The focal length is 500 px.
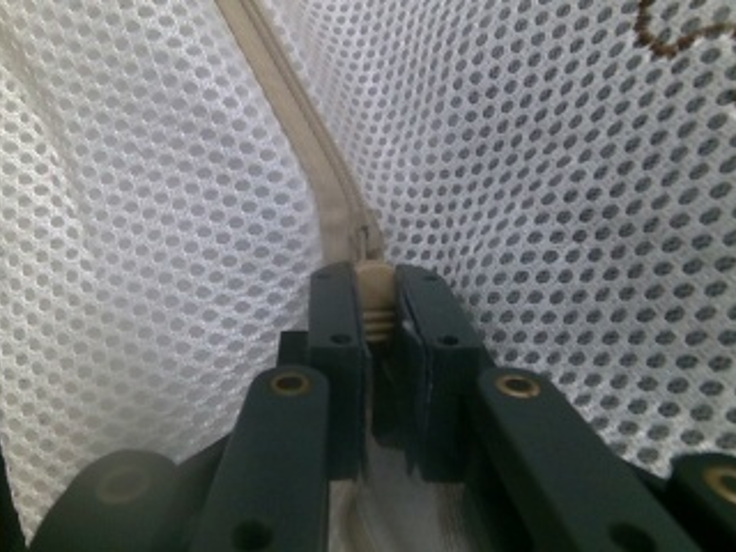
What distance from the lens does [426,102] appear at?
0.109 m

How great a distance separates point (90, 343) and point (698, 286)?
0.109 m

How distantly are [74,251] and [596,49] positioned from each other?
4.14 inches

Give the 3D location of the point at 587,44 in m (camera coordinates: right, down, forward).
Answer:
(0.037, -0.039, 0.087)

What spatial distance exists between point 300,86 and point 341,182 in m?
0.029

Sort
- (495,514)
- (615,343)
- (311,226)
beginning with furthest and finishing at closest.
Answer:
(311,226)
(615,343)
(495,514)

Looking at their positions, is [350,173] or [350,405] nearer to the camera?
[350,405]

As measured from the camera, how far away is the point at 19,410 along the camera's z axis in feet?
0.312

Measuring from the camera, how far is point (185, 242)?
0.105 metres

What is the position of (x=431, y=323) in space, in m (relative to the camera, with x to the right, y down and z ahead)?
(0.010, 0.008, 0.082)

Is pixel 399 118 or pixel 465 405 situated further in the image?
pixel 399 118

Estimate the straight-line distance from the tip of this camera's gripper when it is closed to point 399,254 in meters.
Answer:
0.014

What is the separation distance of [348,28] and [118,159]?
2.66 inches

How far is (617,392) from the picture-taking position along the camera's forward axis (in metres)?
0.085

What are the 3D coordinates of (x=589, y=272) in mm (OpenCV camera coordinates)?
(37, -1, 88)

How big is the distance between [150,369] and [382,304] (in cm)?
5.0

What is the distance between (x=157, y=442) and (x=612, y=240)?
0.094 m

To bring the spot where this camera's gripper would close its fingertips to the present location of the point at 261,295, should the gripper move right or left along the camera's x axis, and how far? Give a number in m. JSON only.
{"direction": "left", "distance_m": 0.023}

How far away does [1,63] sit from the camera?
10.1 centimetres

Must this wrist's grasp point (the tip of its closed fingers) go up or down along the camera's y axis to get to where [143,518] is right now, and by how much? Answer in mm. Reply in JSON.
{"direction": "down", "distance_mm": 18}

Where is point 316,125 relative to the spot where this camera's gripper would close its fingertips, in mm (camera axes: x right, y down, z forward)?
(-12, -41, 1)

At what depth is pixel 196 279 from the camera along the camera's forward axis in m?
0.106

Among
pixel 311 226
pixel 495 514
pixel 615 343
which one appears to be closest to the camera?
pixel 495 514

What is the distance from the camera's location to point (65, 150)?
10.1cm

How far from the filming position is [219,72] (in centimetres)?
10.9

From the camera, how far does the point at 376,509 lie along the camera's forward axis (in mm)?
95

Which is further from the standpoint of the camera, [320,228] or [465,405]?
[320,228]
